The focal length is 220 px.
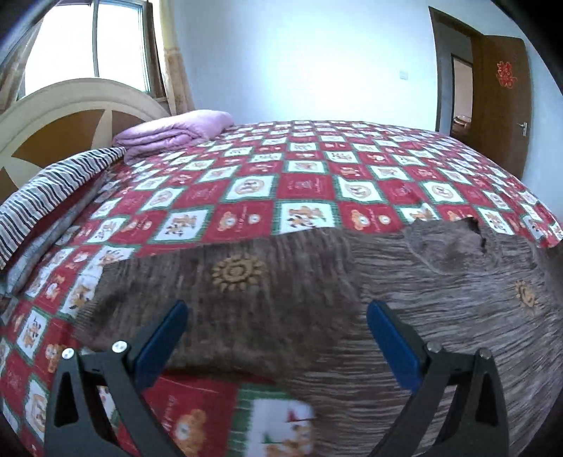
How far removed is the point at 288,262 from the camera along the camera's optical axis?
0.221 metres

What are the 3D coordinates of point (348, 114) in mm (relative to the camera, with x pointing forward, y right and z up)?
(1735, 710, 1197)

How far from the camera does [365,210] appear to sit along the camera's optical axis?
0.306 metres

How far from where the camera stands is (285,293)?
19.0 cm

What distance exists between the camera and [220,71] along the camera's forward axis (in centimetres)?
155.7

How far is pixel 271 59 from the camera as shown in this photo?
147.1 cm

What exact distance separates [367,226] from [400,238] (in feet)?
0.179

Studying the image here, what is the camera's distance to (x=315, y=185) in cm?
36.7

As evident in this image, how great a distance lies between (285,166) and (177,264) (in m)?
0.306

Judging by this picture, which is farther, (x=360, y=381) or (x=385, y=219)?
(x=385, y=219)

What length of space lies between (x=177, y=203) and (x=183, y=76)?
1.484m

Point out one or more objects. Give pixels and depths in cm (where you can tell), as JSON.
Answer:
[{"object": "headboard", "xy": [70, 116]}, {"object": "striped pillow", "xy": [52, 186]}, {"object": "brown knitted sweater", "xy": [404, 316]}, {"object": "folded lilac blanket", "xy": [172, 132], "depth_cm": 75.1}]

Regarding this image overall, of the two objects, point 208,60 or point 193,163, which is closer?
point 193,163

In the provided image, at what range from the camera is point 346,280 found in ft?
0.624

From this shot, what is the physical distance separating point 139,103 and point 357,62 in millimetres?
1860

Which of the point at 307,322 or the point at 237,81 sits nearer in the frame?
the point at 307,322

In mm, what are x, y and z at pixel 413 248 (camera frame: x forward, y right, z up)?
(216, 163, -12)

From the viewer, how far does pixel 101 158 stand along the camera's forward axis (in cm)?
45.1
